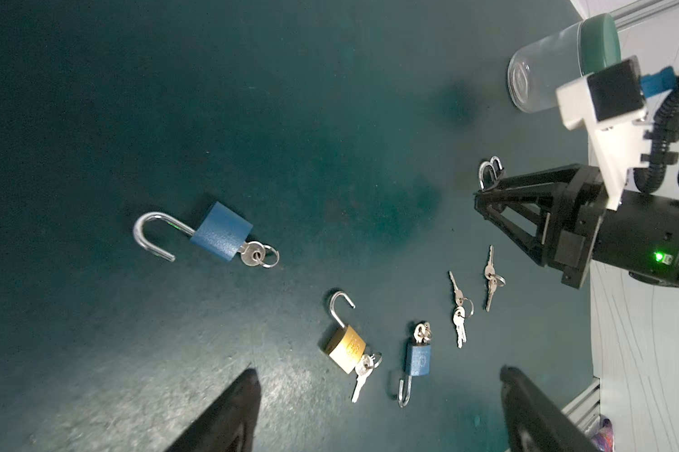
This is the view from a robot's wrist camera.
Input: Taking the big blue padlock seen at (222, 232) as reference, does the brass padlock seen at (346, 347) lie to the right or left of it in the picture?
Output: right
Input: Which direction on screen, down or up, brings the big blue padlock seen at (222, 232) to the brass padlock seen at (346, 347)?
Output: down
